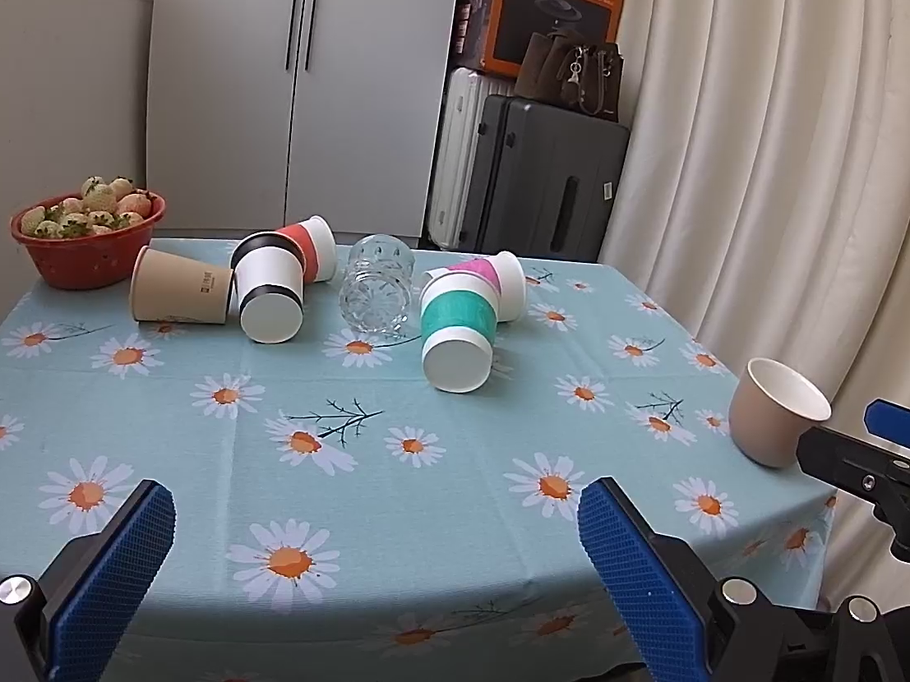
Test: the teal-sleeved cup seen at 461,304 width greater than 3 cm?
=> yes
How much distance lies between the teal-sleeved cup seen at 461,304 and the tan paper cup seen at 777,404, point to point? Give it in centimetres.
=> The distance from the teal-sleeved cup seen at 461,304 to the tan paper cup seen at 777,404 is 28.8 cm.
